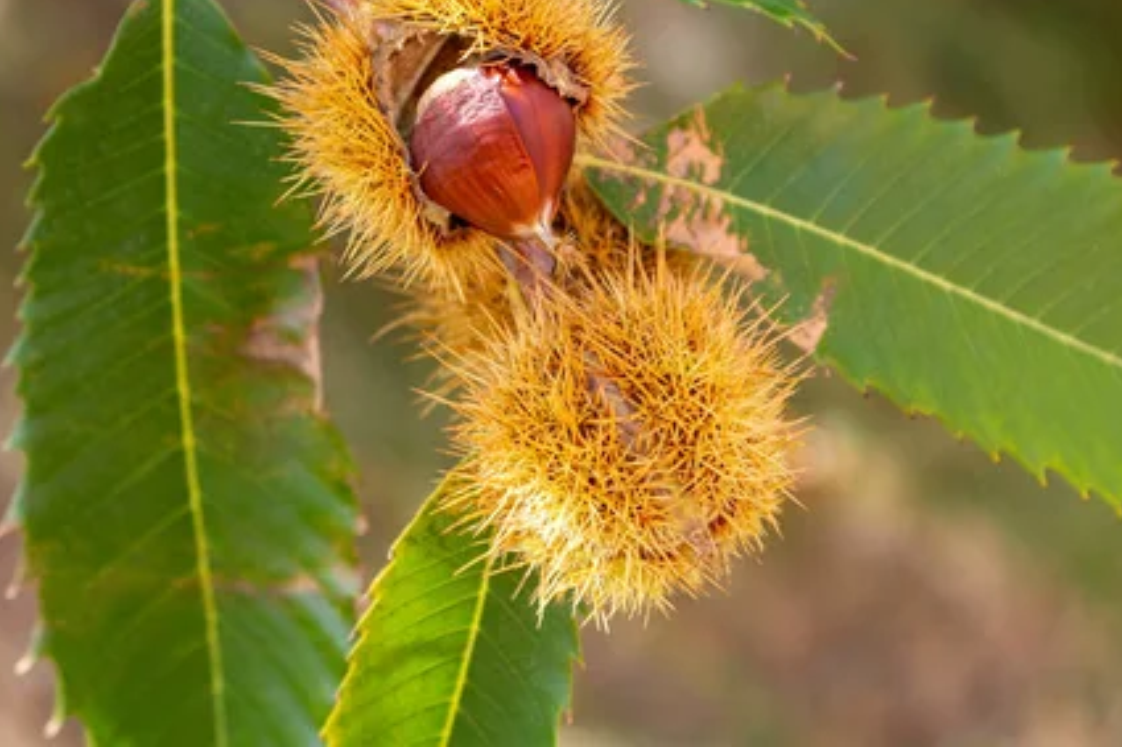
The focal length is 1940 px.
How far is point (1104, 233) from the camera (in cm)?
29.4
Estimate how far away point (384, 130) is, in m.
0.265
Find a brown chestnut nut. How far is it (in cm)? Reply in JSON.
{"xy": [495, 149], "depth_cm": 25.6}
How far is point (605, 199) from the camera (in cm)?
28.4
